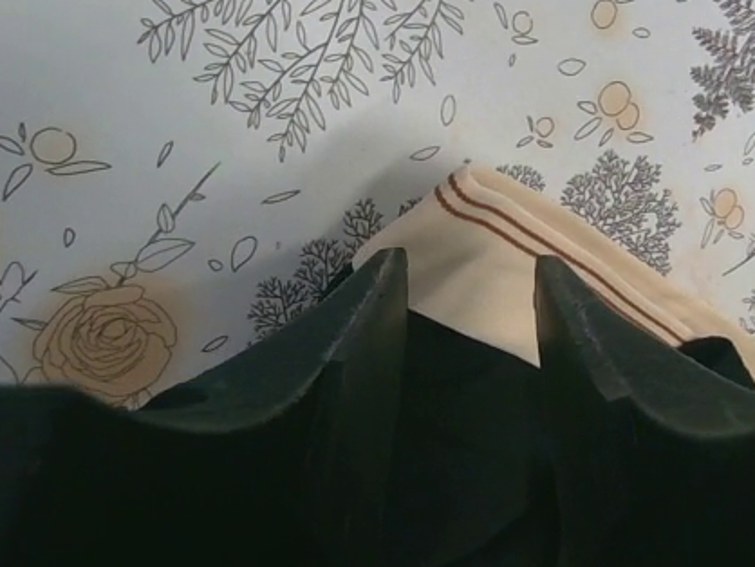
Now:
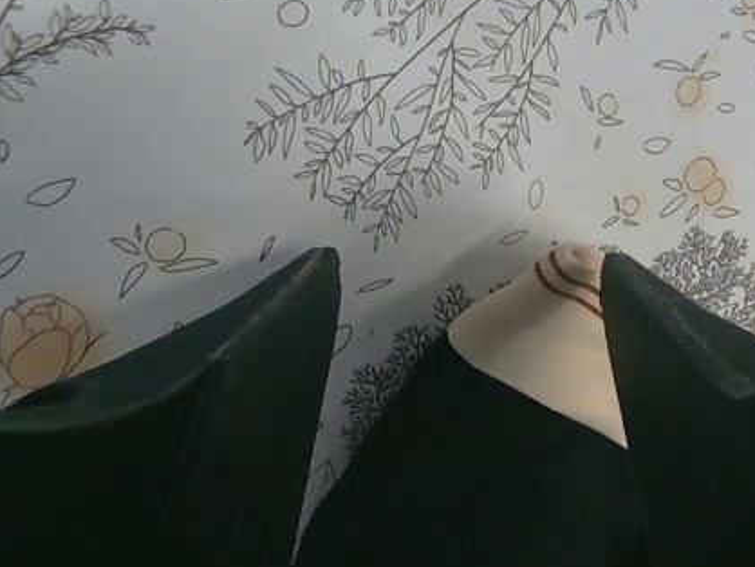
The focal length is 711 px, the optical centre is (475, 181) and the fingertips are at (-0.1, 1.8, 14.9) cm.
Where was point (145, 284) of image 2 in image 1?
[31, 187]
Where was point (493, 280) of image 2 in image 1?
[405, 196]
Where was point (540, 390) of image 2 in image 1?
[452, 316]
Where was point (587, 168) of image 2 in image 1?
[501, 86]
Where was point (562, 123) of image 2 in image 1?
[476, 39]
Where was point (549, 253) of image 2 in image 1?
[451, 177]
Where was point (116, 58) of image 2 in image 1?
out of view
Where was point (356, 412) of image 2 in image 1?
[262, 327]
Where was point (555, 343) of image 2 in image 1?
[465, 269]
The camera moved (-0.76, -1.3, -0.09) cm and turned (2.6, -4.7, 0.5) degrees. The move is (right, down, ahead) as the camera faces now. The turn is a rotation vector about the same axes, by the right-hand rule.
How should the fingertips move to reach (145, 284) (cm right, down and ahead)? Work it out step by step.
In image 1: (31, 187)
Lens distortion: small
With the camera's turn undone = (31, 187) rotated by (-2.6, 4.7, -0.5) degrees = (108, 222)
Parallax in y = 222 - 284 = -62 px
Pixels from centre = 222 - 181 = 41 px
Depth = (focal length · move down - pixels from centre · move ahead) / parallax = (711 · (-1.3) - 41 · (-0.09)) / (-62) = (-924.3 - (-3.69)) / (-62) = -920.61 / (-62) = 14.8 cm
Right of the camera = (x - centre x) · depth / focal length = (145 - 475) · 14.8 / 711 = -6.9 cm
Down from the camera = (y - centre y) · depth / focal length = (284 - 181) · 14.8 / 711 = 2.1 cm
From the fingertips = (right, down, depth) - fingertips = (-6.9, 2.1, 14.8) - (-0.1, 1.8, 14.9) = (-6.8, 0.3, -0.1) cm
Would closing now pinch that exact spot? no
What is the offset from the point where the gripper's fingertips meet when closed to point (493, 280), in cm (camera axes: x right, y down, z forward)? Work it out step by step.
In image 1: (405, 196)
Lens distortion: small
With the camera's turn undone = (405, 196) rotated by (-2.6, 4.7, -0.5) degrees = (464, 229)
Parallax in y = 229 - 280 = -51 px
Pixels from centre = 229 - 181 = 48 px
Depth = (focal length · move down - pixels from centre · move ahead) / parallax = (711 · (-1.3) - 48 · (-0.09)) / (-51) = (-924.3 - (-4.32)) / (-51) = -919.98 / (-51) = 18.0 cm
Right of the camera = (x - centre x) · depth / focal length = (493 - 475) · 18.0 / 711 = 0.5 cm
Down from the camera = (y - centre y) · depth / focal length = (280 - 181) · 18.0 / 711 = 2.5 cm
From the fingertips = (right, down, depth) - fingertips = (0.5, 2.5, 18.0) - (-0.1, 1.8, 14.9) = (0.6, 0.7, 3.1) cm
Would closing now pinch that exact spot? no
